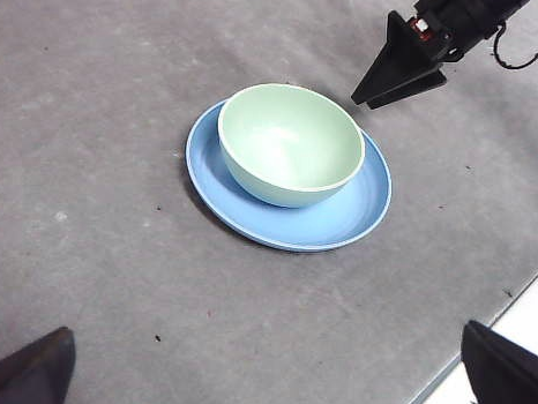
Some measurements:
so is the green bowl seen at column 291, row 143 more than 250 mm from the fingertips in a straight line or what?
yes
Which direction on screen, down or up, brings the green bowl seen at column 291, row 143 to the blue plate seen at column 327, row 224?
down
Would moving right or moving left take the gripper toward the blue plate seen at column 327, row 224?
right
